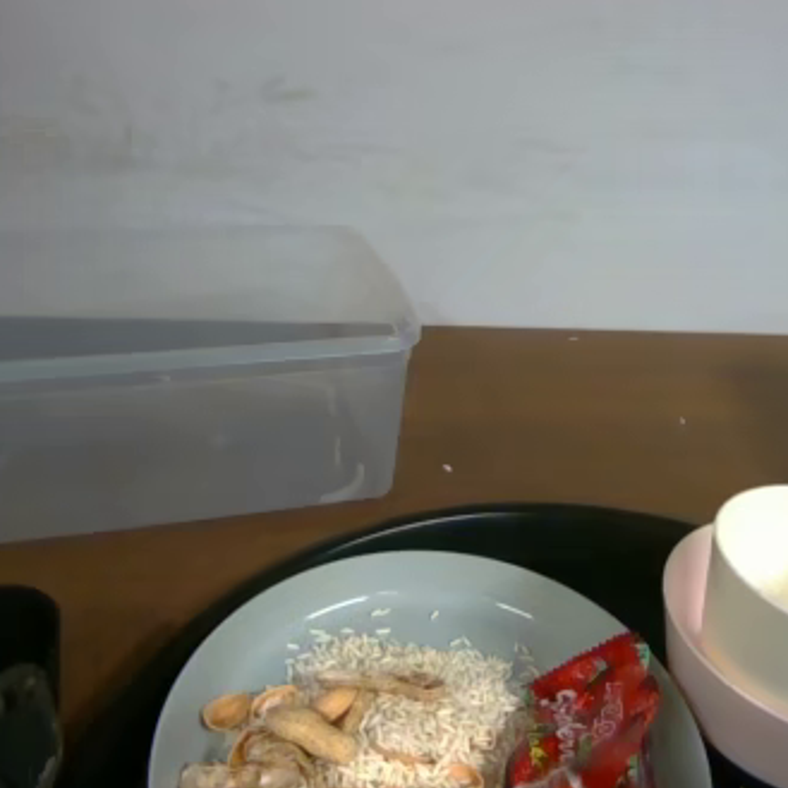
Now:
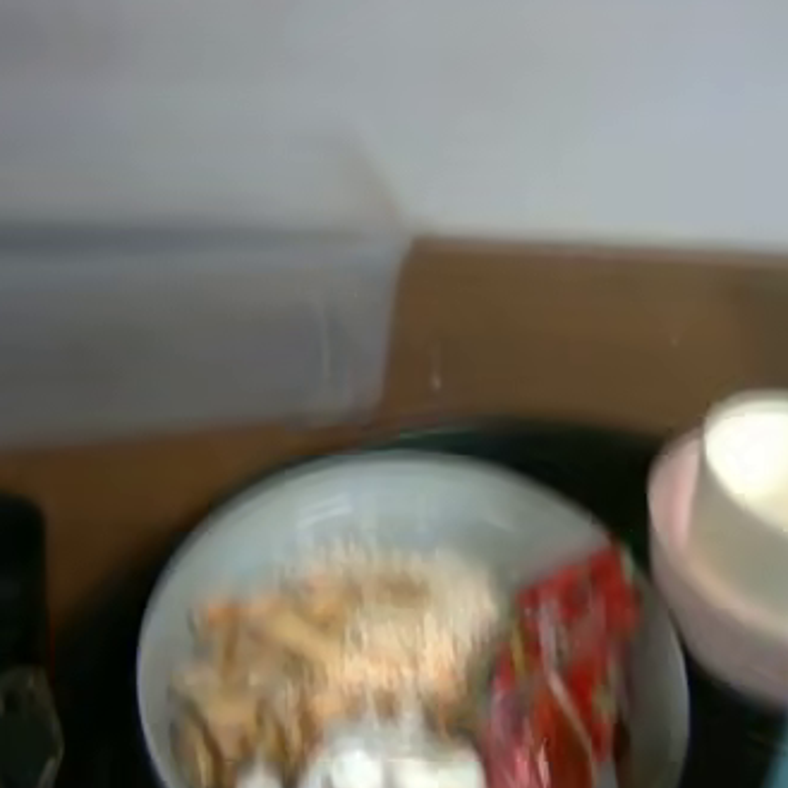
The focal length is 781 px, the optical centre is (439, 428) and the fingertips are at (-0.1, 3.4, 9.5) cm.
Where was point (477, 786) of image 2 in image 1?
out of view
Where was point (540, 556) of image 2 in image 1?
[555, 646]
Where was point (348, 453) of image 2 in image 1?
[361, 543]
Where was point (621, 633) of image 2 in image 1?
[641, 727]
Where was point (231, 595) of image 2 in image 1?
[242, 691]
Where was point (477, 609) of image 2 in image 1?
[493, 702]
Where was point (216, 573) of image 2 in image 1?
[228, 670]
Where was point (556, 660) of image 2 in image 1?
[574, 755]
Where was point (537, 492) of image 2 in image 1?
[554, 581]
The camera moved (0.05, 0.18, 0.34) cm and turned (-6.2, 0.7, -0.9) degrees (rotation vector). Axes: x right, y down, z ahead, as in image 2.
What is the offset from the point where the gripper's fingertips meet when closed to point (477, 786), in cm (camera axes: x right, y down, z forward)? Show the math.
Match in image 1: out of view, so can't triangulate
Depth by eye ≈ 22.5 cm
Right of the camera = (x − centre x) × depth ÷ focal length = (477 − 439) × 22.5 ÷ 781 = 1.1 cm
Down from the camera = (y − centre y) × depth ÷ focal length = (786 − 428) × 22.5 ÷ 781 = 10.3 cm
Offset = (right, down, depth) − fingertips = (1.1, 10.3, 22.5) − (-0.1, 3.4, 9.5) = (1.2, 6.9, 13.0) cm
Between the fingers? no
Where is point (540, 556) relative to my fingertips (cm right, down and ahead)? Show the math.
Match in image 1: (555, 646)
Lens distortion: small
Without the rotation = (555, 646) rotated by (6.2, -0.7, 0.9) degrees = (540, 559)
Disparity in y = 559 − 556 = 3 px, too small to triangulate
Depth by eye ≈ 32.6 cm
Right of the camera = (x − centre x) × depth ÷ focal length = (540 − 439) × 32.6 ÷ 781 = 4.2 cm
Down from the camera = (y − centre y) × depth ÷ focal length = (556 − 428) × 32.6 ÷ 781 = 5.3 cm
Offset = (right, down, depth) − fingertips = (4.2, 5.3, 32.6) − (-0.1, 3.4, 9.5) = (4.3, 1.9, 23.1) cm
Between the fingers? no
